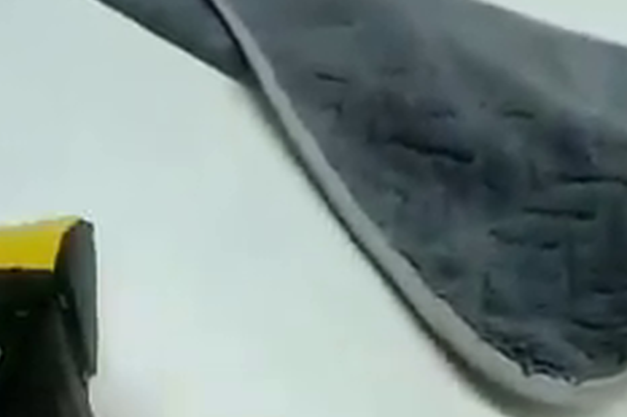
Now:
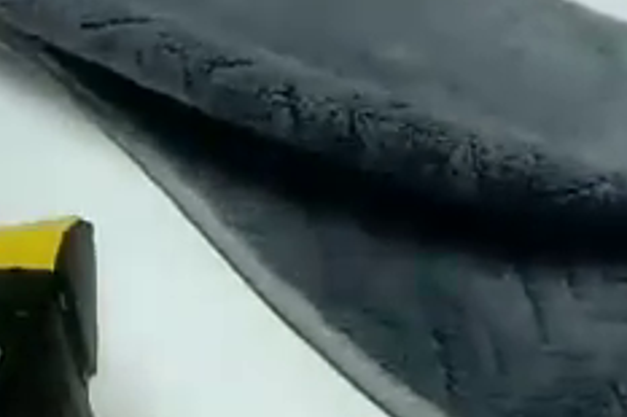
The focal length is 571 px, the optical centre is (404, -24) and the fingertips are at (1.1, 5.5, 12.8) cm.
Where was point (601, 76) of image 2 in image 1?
[543, 85]
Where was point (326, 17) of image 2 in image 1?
[286, 29]
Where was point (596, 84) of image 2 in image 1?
[537, 93]
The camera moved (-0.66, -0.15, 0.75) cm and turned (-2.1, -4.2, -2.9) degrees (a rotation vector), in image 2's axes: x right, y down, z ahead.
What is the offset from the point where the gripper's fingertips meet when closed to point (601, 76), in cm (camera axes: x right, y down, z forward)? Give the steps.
In image 1: (543, 85)
Lens distortion: too large to triangulate
Depth ≈ 27.8 cm
Right of the camera ≈ 10.1 cm
Down from the camera ≈ 5.2 cm
Offset = (right, down, depth) − fingertips = (10.1, 5.2, 27.8) − (1.1, 5.5, 12.8) = (9.0, -0.3, 15.0) cm
Between the fingers? no
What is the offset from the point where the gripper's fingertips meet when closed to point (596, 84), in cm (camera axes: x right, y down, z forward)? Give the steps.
In image 1: (537, 93)
Lens distortion: too large to triangulate
Depth ≈ 26.9 cm
Right of the camera ≈ 9.5 cm
Down from the camera ≈ 5.4 cm
Offset = (right, down, depth) − fingertips = (9.5, 5.4, 26.9) − (1.1, 5.5, 12.8) = (8.4, -0.1, 14.1) cm
Between the fingers? no
